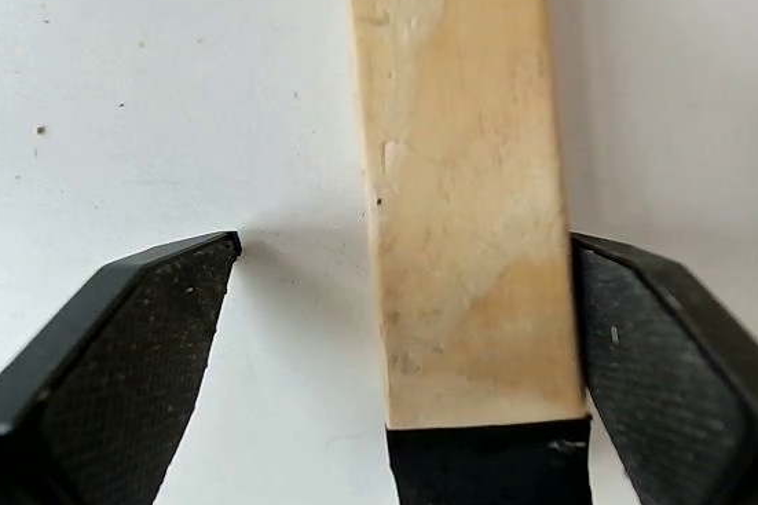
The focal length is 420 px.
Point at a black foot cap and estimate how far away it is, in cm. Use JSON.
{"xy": [486, 469], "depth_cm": 8.0}
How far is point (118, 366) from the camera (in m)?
0.061
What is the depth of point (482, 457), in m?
0.080
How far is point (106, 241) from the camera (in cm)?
10.4
